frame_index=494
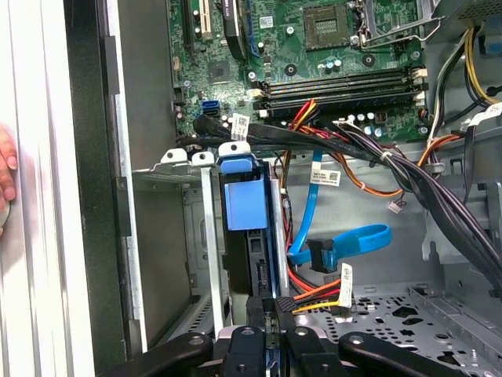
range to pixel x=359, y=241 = 0.195 m
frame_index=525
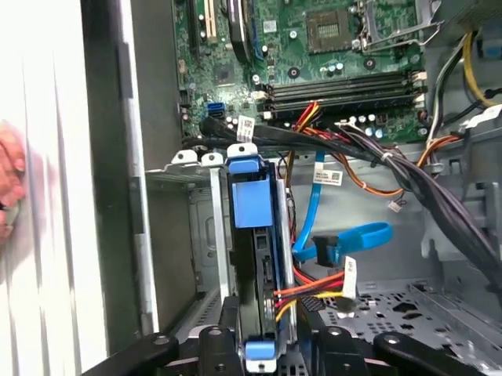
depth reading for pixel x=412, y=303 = 0.279 m
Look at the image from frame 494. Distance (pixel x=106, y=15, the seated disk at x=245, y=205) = 0.127 m
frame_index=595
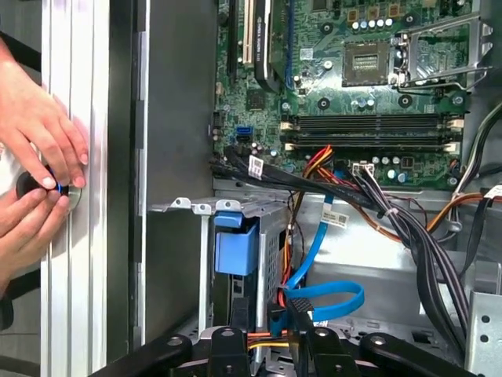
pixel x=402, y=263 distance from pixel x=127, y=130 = 0.281 m
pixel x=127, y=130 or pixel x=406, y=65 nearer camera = pixel x=127, y=130
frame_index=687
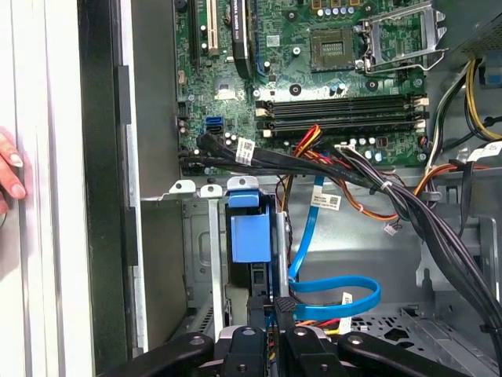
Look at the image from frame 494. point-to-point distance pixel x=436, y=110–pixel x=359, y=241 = 0.173 m
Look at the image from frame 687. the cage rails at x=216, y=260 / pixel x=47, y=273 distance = 0.279 m
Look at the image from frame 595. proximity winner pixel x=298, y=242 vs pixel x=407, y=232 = pixel x=407, y=232
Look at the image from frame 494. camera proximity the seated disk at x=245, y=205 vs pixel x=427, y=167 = the seated disk at x=245, y=205
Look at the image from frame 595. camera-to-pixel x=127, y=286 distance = 0.205 m
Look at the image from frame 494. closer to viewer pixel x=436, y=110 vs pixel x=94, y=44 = pixel x=94, y=44
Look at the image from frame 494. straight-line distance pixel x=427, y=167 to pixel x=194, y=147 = 0.211 m
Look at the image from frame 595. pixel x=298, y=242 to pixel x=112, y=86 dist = 0.219 m
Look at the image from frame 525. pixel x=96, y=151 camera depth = 0.169 m
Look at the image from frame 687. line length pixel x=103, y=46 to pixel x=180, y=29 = 0.181 m
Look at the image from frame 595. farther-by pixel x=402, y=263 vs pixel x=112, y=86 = 0.109 m
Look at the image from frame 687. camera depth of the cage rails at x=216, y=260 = 0.176 m
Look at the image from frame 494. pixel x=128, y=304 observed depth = 0.163 m
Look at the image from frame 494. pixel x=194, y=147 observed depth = 0.299 m
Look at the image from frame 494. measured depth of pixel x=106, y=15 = 0.167 m
